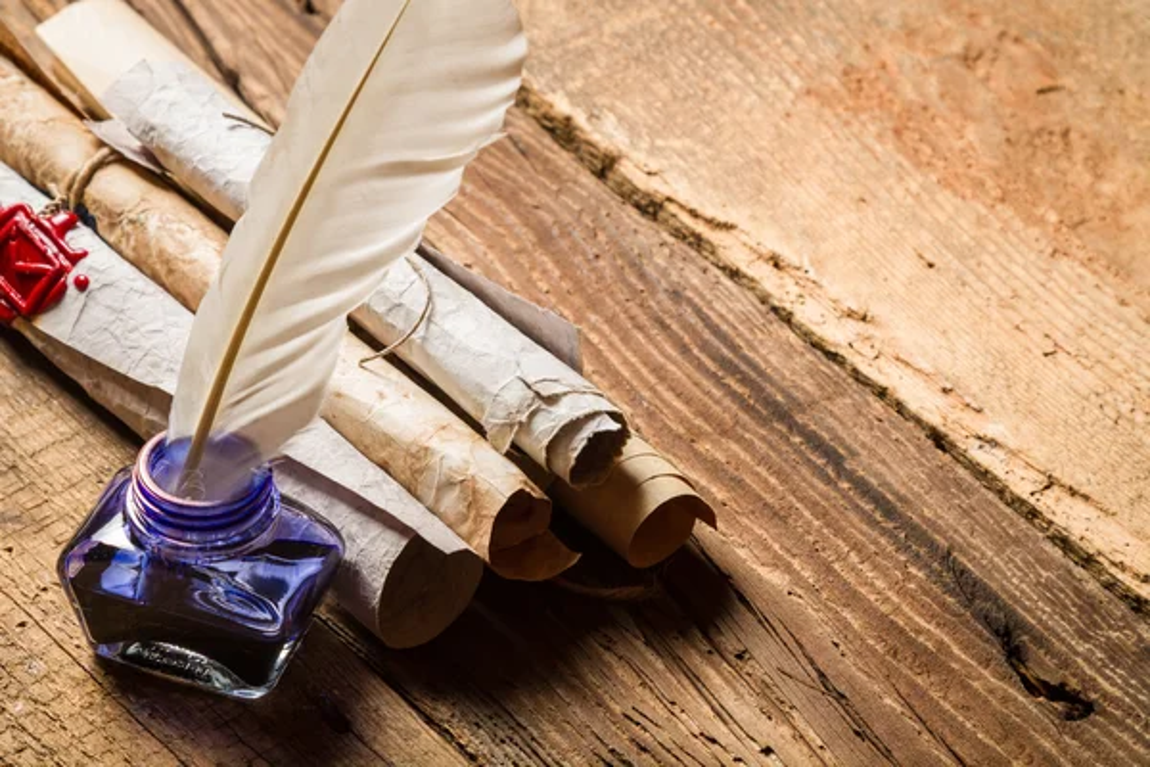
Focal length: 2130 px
I'm curious how wide the glass ink bottle located at 198,578 is. Give it in inches. Roughly is fine.
2
